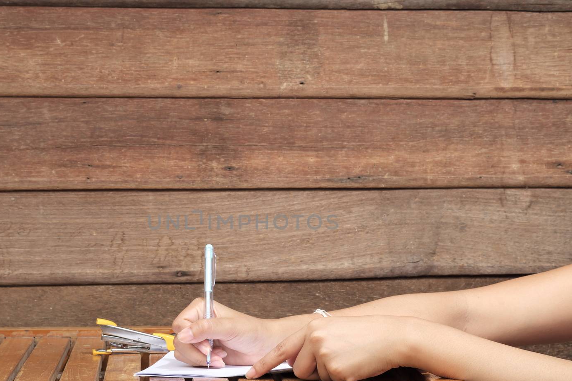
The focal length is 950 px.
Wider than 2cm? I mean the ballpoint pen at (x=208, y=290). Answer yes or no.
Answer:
no
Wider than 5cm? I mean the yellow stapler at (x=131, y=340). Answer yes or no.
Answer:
no
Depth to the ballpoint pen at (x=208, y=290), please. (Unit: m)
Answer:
About 1.065m.
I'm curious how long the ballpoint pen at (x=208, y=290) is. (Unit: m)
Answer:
About 0.138m.
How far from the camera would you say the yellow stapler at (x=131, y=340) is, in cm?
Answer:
117.2cm, roughly.
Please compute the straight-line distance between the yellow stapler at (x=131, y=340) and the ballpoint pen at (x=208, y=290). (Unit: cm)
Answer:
About 16.2cm apart.
